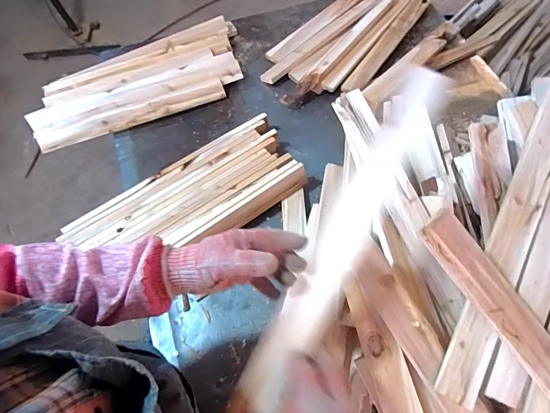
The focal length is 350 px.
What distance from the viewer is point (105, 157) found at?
1.682m

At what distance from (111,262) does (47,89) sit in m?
0.733

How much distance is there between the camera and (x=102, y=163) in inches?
66.66

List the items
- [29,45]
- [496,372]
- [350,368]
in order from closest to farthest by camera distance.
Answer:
1. [496,372]
2. [350,368]
3. [29,45]

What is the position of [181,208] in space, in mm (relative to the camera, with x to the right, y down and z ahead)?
(-190, 6, 717)

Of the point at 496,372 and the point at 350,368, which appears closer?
the point at 496,372

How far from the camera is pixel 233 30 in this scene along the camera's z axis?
3.489 feet

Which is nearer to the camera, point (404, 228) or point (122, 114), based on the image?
point (404, 228)

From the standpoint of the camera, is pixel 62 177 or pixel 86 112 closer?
pixel 86 112

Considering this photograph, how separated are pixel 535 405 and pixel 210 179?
657 mm

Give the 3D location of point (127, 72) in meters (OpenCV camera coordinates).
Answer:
(-0.381, -0.344, 0.934)

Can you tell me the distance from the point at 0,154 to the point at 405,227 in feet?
5.937

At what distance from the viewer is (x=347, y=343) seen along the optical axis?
535 millimetres

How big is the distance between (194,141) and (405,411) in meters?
0.716

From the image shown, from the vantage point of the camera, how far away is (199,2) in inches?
95.64

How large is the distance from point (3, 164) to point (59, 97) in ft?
3.256

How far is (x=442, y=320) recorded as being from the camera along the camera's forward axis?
0.512 meters

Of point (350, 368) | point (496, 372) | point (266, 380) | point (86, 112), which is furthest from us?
point (86, 112)

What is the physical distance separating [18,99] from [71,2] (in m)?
0.720

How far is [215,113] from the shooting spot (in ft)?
2.995

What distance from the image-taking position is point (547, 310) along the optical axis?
1.520 feet

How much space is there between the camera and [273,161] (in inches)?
30.41

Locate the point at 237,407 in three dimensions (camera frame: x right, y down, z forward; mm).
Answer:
(-43, 234, 394)
